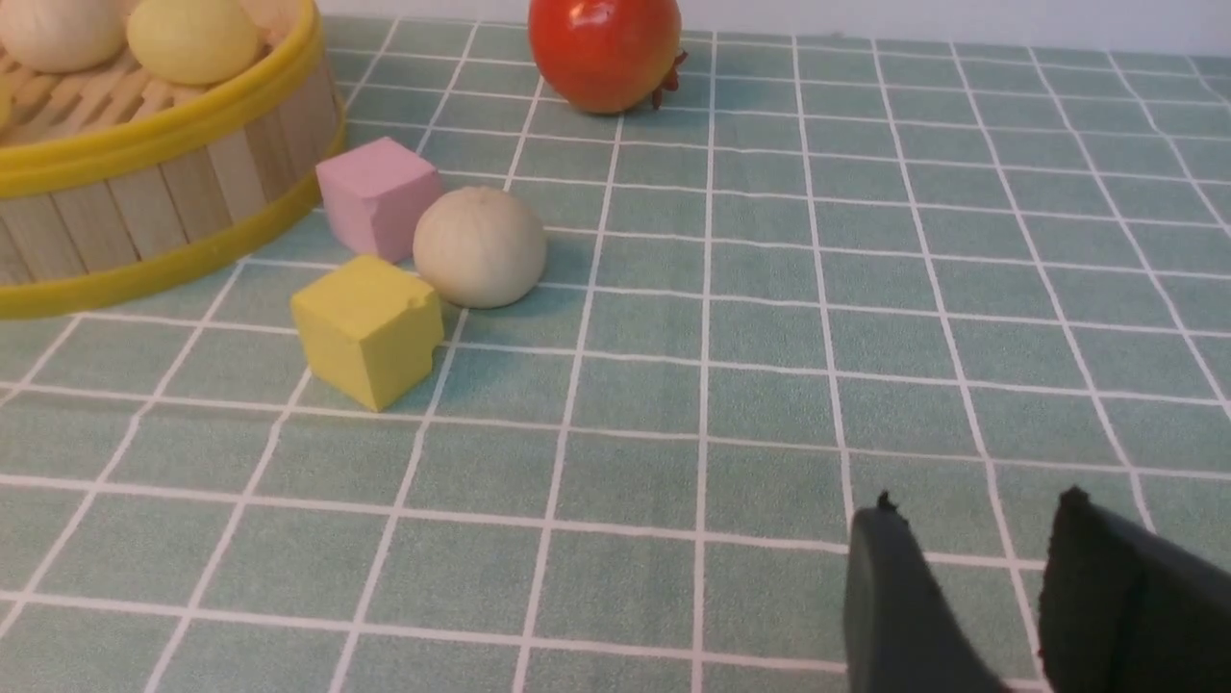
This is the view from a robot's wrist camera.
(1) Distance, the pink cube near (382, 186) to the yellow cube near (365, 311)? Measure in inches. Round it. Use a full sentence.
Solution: In the real scene, the pink cube near (382, 186) and the yellow cube near (365, 311) are separated by 3 inches, point to point.
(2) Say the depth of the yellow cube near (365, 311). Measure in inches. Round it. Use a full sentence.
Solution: The distance between the lens and the yellow cube near (365, 311) is 12 inches.
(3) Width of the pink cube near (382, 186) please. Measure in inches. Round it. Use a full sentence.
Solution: From the image, the width of the pink cube near (382, 186) is estimated at 2 inches.
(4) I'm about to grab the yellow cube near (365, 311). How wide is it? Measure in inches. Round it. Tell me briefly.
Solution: The yellow cube near (365, 311) is approximately 2 inches in width.
